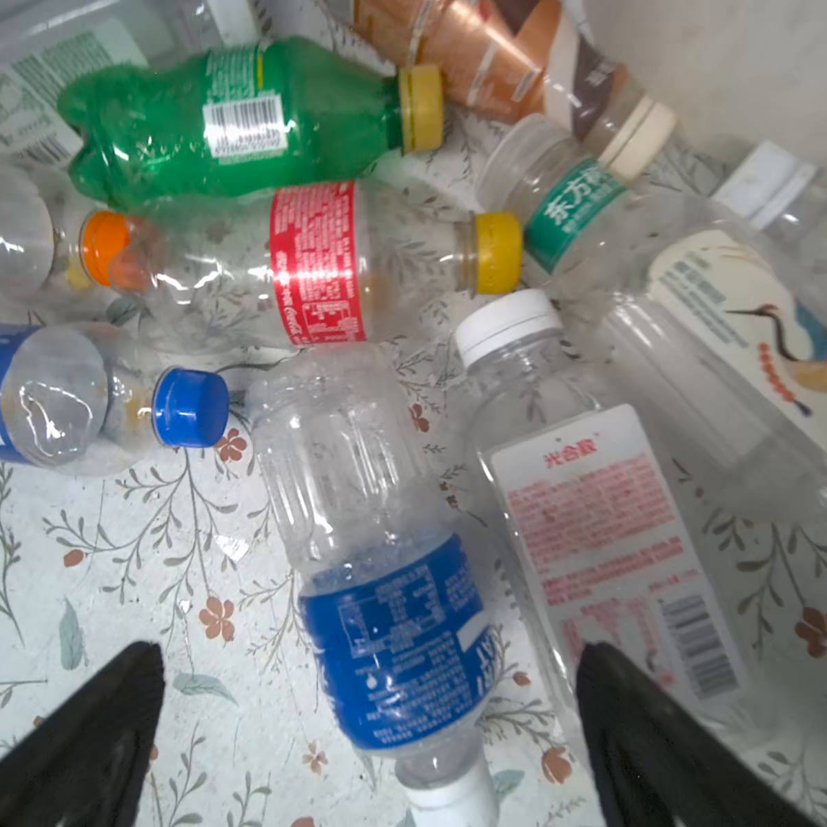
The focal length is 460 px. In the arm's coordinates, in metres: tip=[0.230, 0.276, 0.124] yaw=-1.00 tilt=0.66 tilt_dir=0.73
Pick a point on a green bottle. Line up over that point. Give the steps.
Green bottle: pixel (251, 118)
Going straight down, the gripper lands at: (385, 609)
Gap right in the image ~ -0.050 m
Gap up in the image ~ 0.166 m
Image right, in the arm's axes = (cos(yaw), sin(yaw)) = (cos(-1.00), sin(-1.00)) = (0.540, -0.841)
Image up, in the arm's axes = (-sin(yaw), cos(yaw)) = (0.841, 0.540)
Move = gap right * image right + gap up * image up = -0.050 * (0.540, -0.841) + 0.166 * (0.841, 0.540) = (0.113, 0.132) m
Goal = tip + move = (0.230, 0.276) + (0.113, 0.132) = (0.343, 0.408) m
Length of the move = sqrt(0.113**2 + 0.132**2) = 0.174 m
Lined up to begin with (within 0.02 m)? 0.174 >= 0.02, so no
